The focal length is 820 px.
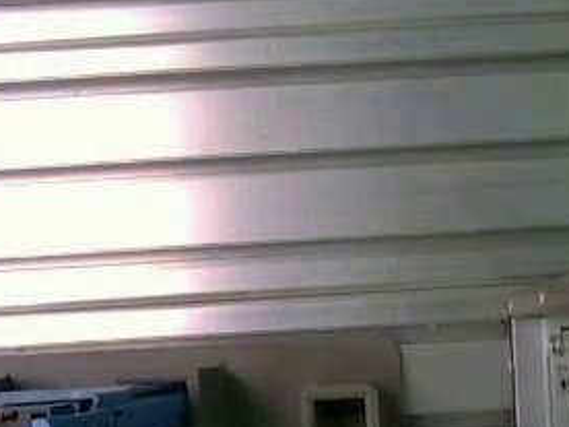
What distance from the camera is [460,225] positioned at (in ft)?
1.17

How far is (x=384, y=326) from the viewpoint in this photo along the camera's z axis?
0.35m

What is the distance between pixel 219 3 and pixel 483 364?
19.8cm

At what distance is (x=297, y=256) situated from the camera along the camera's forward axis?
1.188ft

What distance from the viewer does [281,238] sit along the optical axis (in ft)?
1.20

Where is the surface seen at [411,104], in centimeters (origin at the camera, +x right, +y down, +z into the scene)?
(5.7, -4.8, 36.6)

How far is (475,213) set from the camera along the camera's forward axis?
355 mm

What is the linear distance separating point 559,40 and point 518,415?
167 millimetres

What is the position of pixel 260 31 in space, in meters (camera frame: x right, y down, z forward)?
(-0.009, -0.079, 0.379)

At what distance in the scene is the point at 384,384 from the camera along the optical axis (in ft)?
1.13

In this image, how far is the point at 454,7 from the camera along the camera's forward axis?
0.37 meters

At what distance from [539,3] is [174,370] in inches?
8.99

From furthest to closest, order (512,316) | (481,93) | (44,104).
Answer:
(44,104)
(481,93)
(512,316)

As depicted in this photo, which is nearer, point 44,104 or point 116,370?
point 116,370

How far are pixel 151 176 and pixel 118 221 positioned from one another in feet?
0.08

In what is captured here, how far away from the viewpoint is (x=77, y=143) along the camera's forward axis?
382mm

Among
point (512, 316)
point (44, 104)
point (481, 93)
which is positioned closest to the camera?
point (512, 316)

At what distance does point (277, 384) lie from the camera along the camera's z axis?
350 millimetres

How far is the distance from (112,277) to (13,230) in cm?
4.9

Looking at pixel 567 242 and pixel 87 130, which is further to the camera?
pixel 87 130

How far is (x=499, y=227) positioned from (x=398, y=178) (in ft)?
0.16

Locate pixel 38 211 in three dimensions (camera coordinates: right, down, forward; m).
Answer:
(-0.107, 0.000, 0.380)

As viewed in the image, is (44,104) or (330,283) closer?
(330,283)
